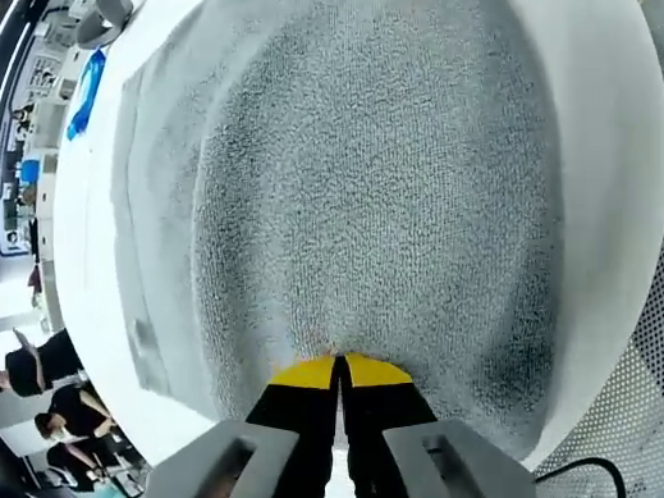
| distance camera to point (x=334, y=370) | 9.6 centimetres |
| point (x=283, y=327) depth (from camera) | 12.5 centimetres |
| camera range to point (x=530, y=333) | 8.2 centimetres |
